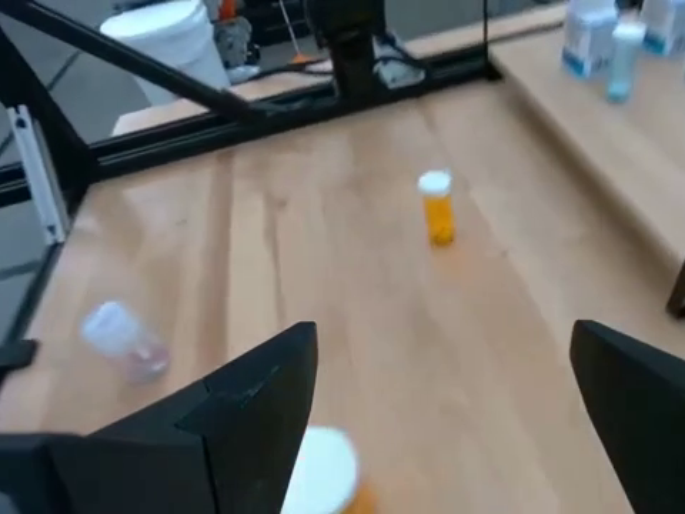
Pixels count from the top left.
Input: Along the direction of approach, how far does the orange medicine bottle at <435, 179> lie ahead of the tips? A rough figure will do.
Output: 27 cm
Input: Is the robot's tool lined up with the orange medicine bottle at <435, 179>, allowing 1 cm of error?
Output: no
